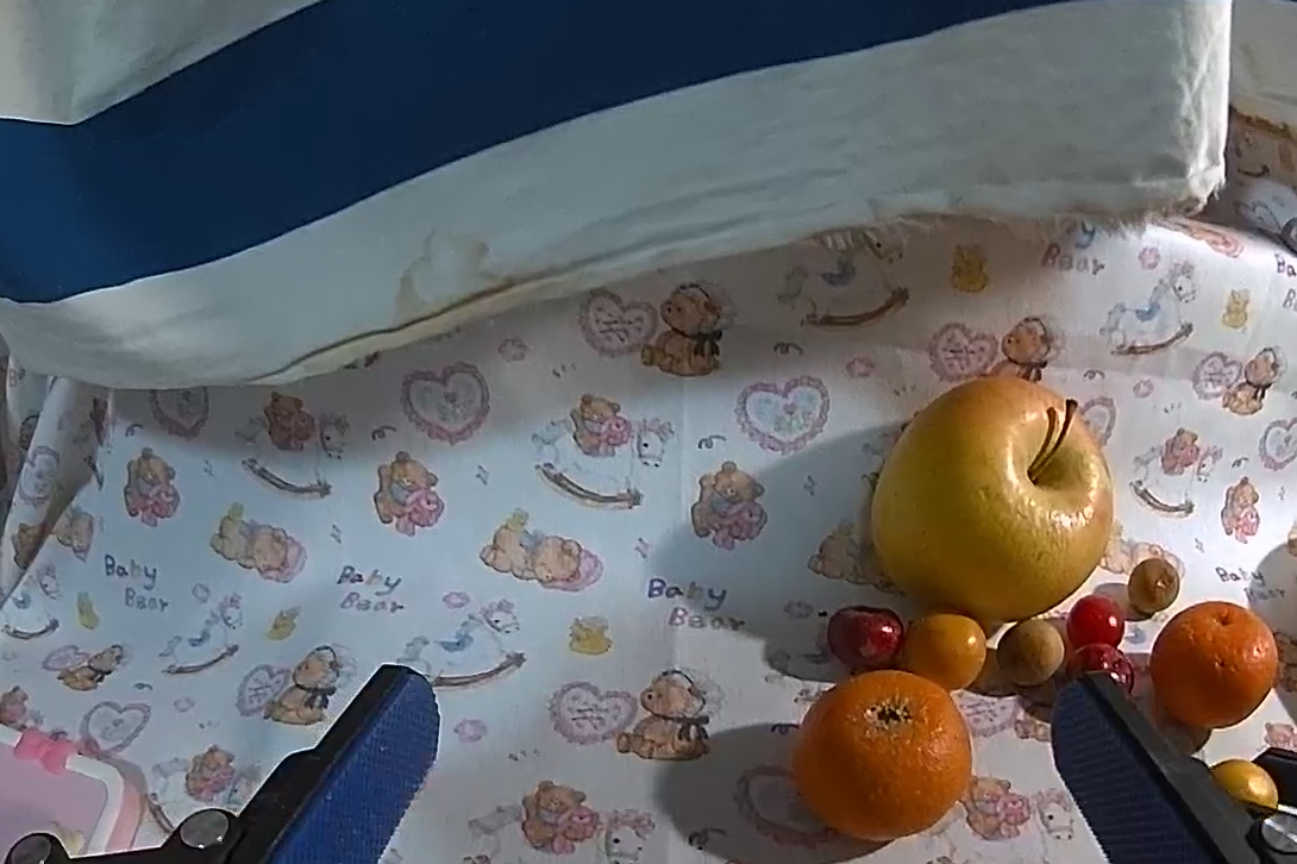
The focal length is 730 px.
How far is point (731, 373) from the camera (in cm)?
27.3
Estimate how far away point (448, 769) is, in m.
0.201
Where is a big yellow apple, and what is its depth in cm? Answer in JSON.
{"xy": [996, 486], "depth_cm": 22.5}
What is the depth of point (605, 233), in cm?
17.7
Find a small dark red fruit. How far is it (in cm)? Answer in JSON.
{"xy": [864, 636], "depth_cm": 23.6}
